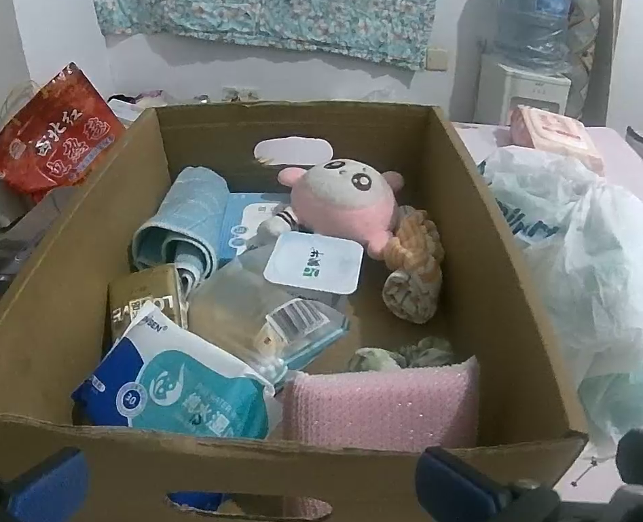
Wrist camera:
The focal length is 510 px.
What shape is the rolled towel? It is roughly cylindrical.
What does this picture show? An open cardboard box holds a pink and white plush toy, a rolled blue towel, packaged goods and a pink textured item, with plastic bags and a water dispenser around it.
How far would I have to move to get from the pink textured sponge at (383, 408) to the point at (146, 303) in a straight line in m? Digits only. 0.176
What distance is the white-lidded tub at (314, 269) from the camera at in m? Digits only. 0.342
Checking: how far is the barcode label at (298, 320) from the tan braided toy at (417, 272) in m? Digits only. 0.102
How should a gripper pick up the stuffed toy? Gently squeeze its soft body
